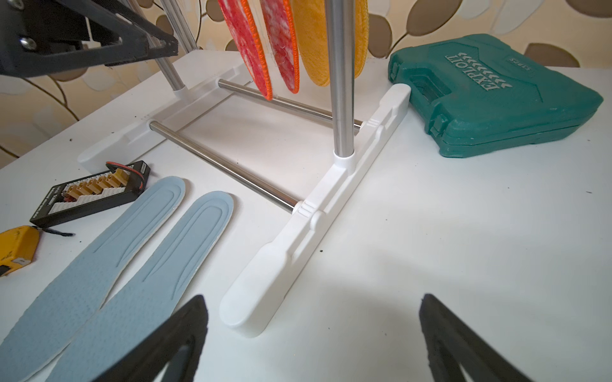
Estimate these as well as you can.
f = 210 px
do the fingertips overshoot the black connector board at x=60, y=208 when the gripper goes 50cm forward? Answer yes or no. Yes.
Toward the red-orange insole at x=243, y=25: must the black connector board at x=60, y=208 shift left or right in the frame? Right.
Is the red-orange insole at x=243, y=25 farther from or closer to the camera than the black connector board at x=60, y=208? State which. Closer.
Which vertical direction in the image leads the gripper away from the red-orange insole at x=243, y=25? Down.
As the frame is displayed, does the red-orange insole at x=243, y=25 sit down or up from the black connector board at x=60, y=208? Up.
